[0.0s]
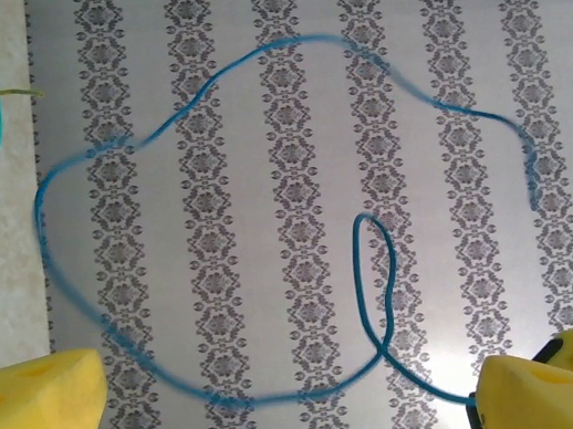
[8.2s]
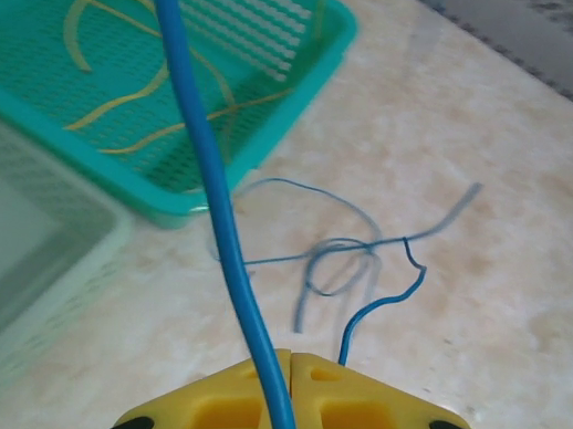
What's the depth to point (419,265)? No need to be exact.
39 cm
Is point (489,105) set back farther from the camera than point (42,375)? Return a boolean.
True
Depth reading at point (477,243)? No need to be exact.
42 cm
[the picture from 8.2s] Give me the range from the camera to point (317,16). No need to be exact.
39 cm
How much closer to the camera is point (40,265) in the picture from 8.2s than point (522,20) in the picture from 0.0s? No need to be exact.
39 cm
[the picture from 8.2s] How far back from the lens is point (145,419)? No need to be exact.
6 cm
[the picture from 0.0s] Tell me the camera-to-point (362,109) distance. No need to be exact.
67 cm
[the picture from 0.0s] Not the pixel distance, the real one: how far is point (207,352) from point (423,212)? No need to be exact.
38 cm
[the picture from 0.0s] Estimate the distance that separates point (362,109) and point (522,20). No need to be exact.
31 cm
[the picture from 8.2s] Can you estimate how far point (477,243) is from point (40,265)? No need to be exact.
38 cm
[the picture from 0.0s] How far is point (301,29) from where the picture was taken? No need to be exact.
67 cm
